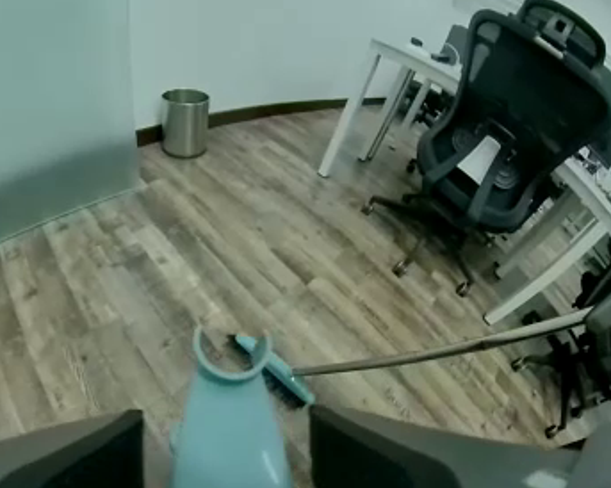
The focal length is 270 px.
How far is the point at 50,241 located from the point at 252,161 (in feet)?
3.489

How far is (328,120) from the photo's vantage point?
228.4cm

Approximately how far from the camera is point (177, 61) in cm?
112.2

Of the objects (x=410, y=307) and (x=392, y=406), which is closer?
(x=392, y=406)

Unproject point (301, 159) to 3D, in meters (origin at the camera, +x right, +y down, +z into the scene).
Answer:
(-0.010, -0.508, 1.626)

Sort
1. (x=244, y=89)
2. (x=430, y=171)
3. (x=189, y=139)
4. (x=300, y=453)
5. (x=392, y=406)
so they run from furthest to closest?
(x=244, y=89) > (x=189, y=139) > (x=430, y=171) > (x=392, y=406) > (x=300, y=453)

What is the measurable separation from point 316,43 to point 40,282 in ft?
7.245

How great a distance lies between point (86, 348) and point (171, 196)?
72.0cm

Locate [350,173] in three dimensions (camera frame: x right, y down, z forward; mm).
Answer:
(281, -433, 1704)

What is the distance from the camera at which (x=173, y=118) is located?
113.5 cm

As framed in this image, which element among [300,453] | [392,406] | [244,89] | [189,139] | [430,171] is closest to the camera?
[300,453]

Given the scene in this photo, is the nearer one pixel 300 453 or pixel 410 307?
pixel 300 453

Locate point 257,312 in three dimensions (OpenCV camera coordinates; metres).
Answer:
(-0.148, 0.220, 0.830)

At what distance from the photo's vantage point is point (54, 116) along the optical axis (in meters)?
0.581

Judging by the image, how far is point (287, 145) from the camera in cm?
170.2

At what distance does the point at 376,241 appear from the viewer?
1.321 m

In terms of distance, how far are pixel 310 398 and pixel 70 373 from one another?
0.658m

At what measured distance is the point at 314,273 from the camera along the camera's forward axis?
40.74 inches

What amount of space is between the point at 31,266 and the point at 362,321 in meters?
1.204

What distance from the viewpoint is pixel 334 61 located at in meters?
2.085

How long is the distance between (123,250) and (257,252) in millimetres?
495

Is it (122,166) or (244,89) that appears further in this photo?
(244,89)

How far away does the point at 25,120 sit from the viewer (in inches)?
19.98
